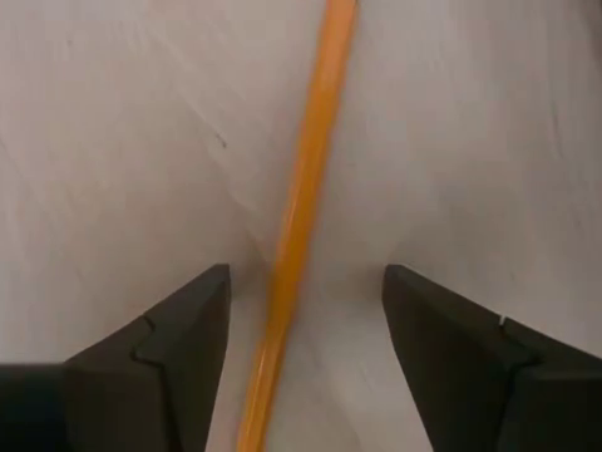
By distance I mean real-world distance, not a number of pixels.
Work out how far point <408, 86> is from point <450, 377>. Answer: 6.2cm
Work out how far point <20, 49> is from point <472, 210>. Answer: 11.1cm
Work out how far point <200, 54> is from point <601, 91>. Answer: 9.2cm
Would you say point <20, 49> lies more than 5.4cm from where the camera is? Reply YES or NO. Answer: YES
What's the camera's distance to point <296, 97>? Answer: 9.3cm
Who's closer to the camera, point <472, 210> or point <450, 377>? Answer: point <450, 377>
depth from camera for point <408, 86> Answer: 9.5cm
From this vantage point, how far off is point <200, 54>? Answer: 8.9cm
